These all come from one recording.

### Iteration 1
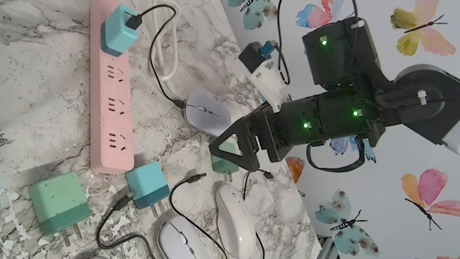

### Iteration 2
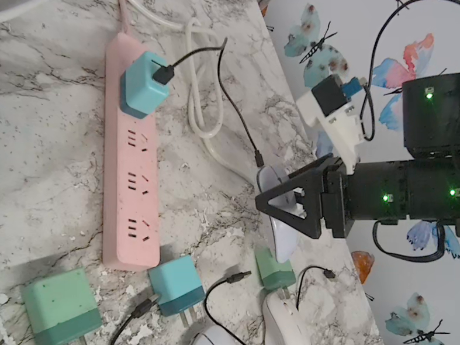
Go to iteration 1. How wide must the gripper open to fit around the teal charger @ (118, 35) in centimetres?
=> 4.5 cm
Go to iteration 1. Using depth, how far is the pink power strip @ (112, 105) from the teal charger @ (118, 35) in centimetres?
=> 7.7 cm
